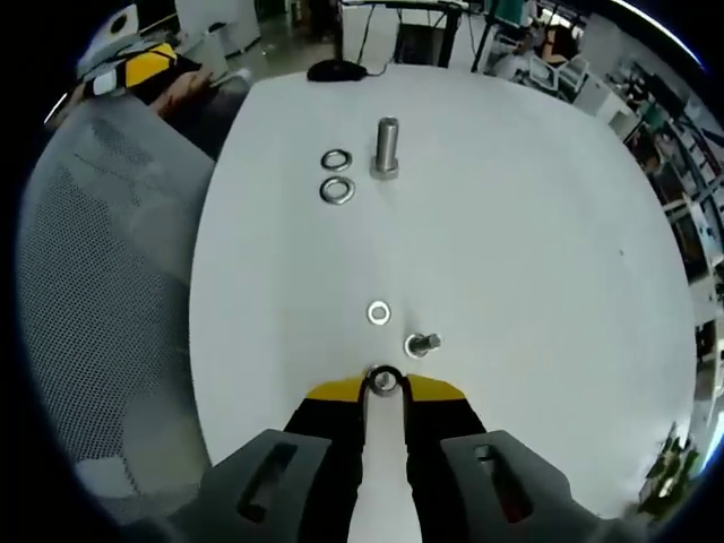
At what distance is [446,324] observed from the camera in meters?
0.194

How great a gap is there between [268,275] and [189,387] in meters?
0.175

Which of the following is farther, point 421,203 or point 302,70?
point 302,70

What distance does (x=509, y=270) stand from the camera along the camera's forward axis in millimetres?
214

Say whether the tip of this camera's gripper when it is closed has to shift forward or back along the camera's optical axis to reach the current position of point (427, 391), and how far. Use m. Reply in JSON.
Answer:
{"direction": "back", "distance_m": 0.039}

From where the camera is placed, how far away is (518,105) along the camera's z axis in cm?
35.2

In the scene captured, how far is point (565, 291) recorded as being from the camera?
0.210 m

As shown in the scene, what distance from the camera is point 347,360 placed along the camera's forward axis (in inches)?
7.11

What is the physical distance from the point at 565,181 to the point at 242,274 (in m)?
0.455

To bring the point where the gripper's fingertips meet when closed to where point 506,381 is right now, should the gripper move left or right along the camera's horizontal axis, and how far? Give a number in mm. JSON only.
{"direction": "right", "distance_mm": 104}

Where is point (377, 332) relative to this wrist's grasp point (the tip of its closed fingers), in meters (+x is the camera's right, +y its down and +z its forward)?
(-0.012, -0.006, 0.062)

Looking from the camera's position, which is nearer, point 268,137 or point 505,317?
point 505,317

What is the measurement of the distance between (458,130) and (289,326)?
327 millimetres

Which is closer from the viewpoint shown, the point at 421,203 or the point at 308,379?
the point at 308,379

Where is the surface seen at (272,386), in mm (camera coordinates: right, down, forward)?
(-87, 96, 169)

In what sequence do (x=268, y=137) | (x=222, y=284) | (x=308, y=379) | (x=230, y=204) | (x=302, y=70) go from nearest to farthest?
(x=308, y=379) < (x=222, y=284) < (x=230, y=204) < (x=268, y=137) < (x=302, y=70)

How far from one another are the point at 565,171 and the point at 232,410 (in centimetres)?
54.5

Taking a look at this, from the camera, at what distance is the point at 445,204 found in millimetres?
236

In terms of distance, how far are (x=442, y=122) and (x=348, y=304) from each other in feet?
0.942

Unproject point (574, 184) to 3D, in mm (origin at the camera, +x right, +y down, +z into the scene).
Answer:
(322, -141, 276)

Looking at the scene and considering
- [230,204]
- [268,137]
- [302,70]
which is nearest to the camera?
[230,204]

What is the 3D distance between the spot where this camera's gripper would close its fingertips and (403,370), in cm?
5.7

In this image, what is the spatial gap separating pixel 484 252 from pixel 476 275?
0.088ft

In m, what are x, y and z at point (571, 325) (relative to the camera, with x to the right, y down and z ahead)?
(0.215, 0.060, 0.196)

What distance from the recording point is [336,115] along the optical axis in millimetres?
288

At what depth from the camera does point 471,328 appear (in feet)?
0.633

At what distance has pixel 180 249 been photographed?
0.682 ft
